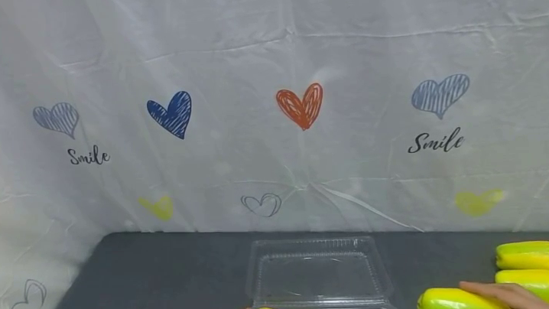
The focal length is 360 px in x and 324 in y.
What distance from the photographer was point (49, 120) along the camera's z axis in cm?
59.0

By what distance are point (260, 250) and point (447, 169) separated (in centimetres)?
36.8

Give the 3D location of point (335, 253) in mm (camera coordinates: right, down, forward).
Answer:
(113, 205, 666)

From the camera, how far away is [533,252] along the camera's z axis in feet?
1.92

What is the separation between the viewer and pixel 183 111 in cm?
57.0

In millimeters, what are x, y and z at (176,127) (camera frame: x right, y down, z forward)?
(-160, -48, 585)

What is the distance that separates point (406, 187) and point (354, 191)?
90mm

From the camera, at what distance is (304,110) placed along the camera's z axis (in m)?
0.57

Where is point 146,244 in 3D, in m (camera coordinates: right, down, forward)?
(-0.275, 0.213, 0.747)

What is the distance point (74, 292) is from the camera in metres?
0.64

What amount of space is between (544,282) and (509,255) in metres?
0.07

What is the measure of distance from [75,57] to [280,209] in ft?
1.49

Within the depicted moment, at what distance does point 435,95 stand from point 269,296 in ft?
1.40

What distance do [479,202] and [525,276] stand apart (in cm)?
15.7

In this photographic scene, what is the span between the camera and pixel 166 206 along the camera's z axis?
2.354ft

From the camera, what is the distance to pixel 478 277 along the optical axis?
0.62 m

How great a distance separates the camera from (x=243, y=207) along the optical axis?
71.5cm

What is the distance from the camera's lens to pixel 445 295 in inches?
17.90
